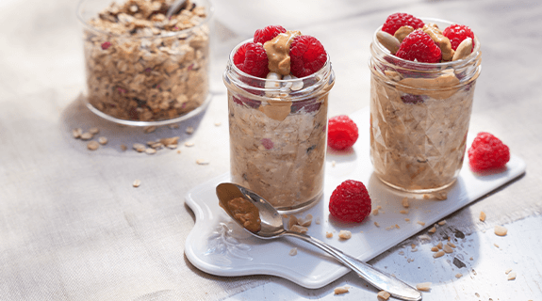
Q1. camera to the fresh raspberry on oats at 419,48 distance pls
A1. approx. 20.4 inches

Q2. How far away from the viewer does the overnight oats at 278,117 sit?
A2. approx. 20.4 inches

Q3. How far into the scene is the raspberry at 401,22, counting from the camera?
A3. approx. 21.6 inches

Q4. How far away from the viewer does the white ceramic serving board at 366,236 sit?
A4. approx. 21.2 inches

Q5. How far are the raspberry at 401,22 and the point at 400,55 from each other?
A5. approx. 1.2 inches

Q6. How far is the white ceramic serving board at 366,236 away from the fresh raspberry on oats at 419,48?
A6. approx. 4.9 inches

Q7. How far from the camera would you say the point at 245,67 is?
A7. approx. 20.3 inches

